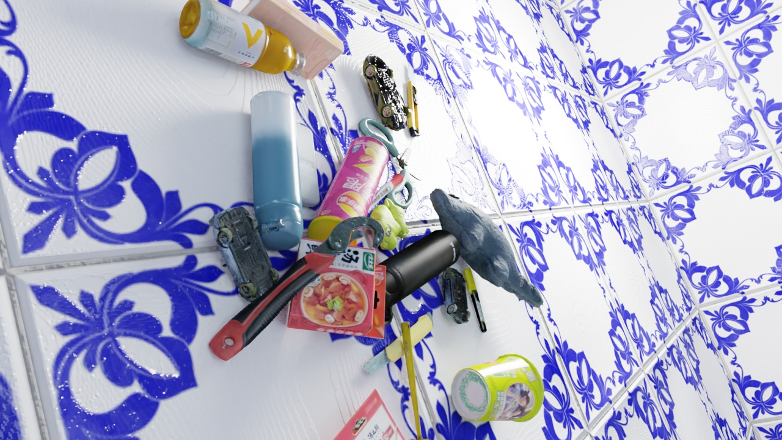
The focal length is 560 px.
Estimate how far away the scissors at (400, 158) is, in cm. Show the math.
Edges: (362, 118), (373, 208)
Physical size across the line of sight: about 16.3 cm
Size in the image = sqrt((373 - 362)^2 + (208 - 118)^2) = 91 px
Distance = focal length * physical size / size in the image = 560 * 16.3 / 91 = 100.3 cm
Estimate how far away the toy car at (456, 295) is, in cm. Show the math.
Edges: (450, 267), (460, 324)
Physical size across the line of sight: about 10.1 cm
Size in the image = sqrt((460 - 450)^2 + (324 - 267)^2) = 58 px
Distance = focal length * physical size / size in the image = 560 * 10.1 / 58 = 97.5 cm
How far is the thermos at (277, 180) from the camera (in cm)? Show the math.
Edges: (270, 91), (281, 250)
Physical size across the line of sight: about 21.4 cm
Size in the image = sqrt((281 - 270)^2 + (250 - 91)^2) = 159 px
Distance = focal length * physical size / size in the image = 560 * 21.4 / 159 = 75.4 cm
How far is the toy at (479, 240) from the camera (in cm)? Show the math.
Edges: (434, 189), (536, 307)
Physical size across the line of sight: about 29.2 cm
Size in the image = sqrt((536 - 434)^2 + (307 - 189)^2) = 156 px
Distance = focal length * physical size / size in the image = 560 * 29.2 / 156 = 104.8 cm
